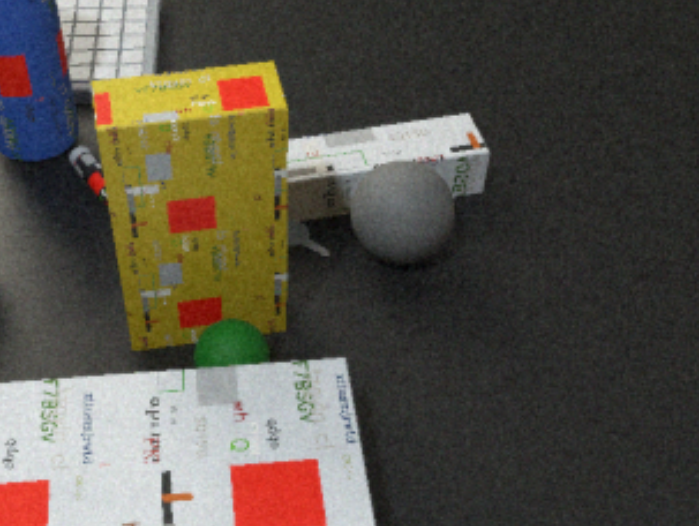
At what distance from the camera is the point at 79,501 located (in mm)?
485

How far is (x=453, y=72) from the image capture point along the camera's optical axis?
83.1 centimetres

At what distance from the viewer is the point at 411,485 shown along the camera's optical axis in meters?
0.566

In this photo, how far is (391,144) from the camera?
71.1cm

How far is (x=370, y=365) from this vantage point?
62.3 cm

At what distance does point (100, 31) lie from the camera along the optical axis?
2.703ft

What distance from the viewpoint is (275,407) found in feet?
1.740

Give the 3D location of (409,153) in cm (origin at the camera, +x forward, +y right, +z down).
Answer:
(70.5, 3.8, -7.0)

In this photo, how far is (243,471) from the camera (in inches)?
19.75

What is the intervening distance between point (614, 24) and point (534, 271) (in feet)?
0.960

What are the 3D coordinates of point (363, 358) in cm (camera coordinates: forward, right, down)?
(62.7, 0.8, 5.7)
